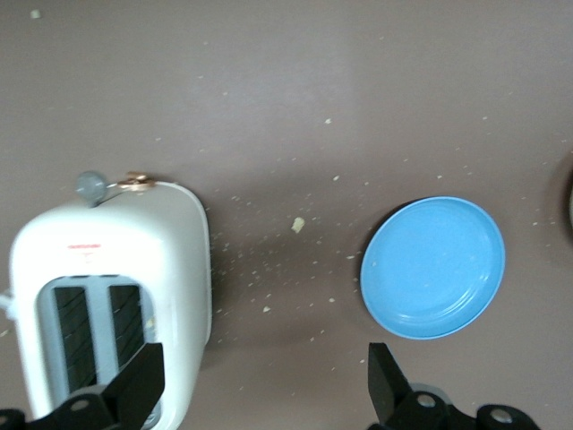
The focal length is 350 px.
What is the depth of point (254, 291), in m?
0.457
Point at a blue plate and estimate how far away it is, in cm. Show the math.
Location: (434, 260)
Edge pixels: (378, 322), (487, 213)
Apparent size = sqrt((487 - 378)**2 + (322 - 213)**2) = 154 px
True size ~ 20.0 cm
Depth = focal length * true size / apparent size = 350 * 20.0 / 154 = 45.5 cm
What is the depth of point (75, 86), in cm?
38.1
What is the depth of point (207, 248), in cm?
42.3
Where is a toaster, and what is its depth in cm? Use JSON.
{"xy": [110, 269], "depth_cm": 26.5}
